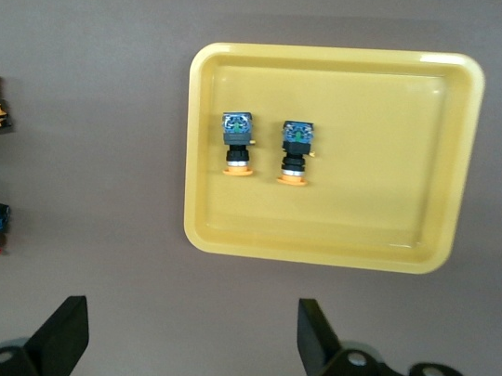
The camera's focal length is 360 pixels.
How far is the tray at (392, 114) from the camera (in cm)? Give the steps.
Actual size ≈ 33.7 cm
Edges: (187, 149), (468, 165)
Apparent size = sqrt((468 - 187)^2 + (165 - 149)^2) = 281 px
Depth = focal length * actual size / apparent size = 360 * 33.7 / 281 = 43.2 cm
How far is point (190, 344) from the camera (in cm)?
54.1
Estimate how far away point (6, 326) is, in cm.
58.0
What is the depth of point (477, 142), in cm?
43.2
